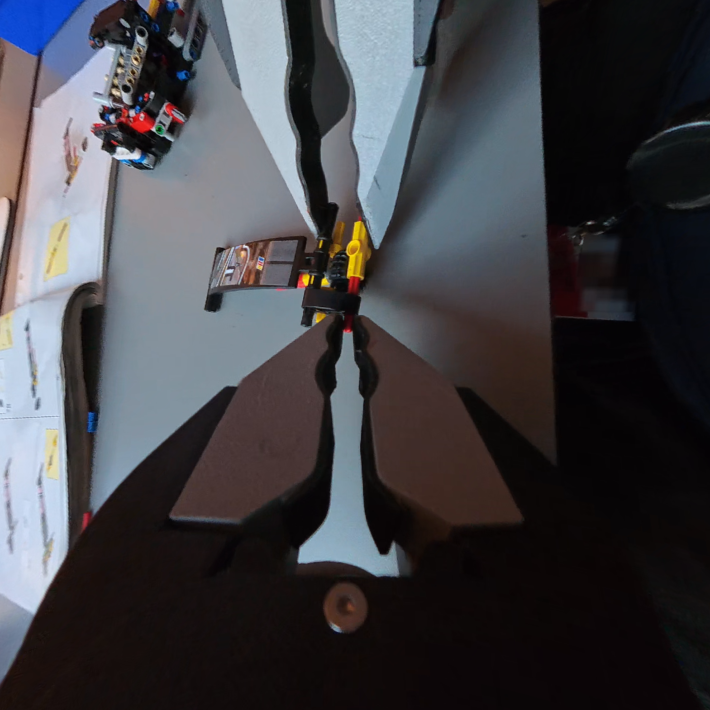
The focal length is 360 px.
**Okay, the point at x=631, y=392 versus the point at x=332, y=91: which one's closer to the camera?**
The point at x=332, y=91.

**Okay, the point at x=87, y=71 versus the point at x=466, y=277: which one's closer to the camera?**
The point at x=466, y=277.

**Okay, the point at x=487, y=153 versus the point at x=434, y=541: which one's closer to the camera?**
The point at x=434, y=541.

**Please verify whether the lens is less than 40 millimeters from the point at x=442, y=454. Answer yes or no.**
No.

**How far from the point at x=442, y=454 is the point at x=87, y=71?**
524 millimeters.

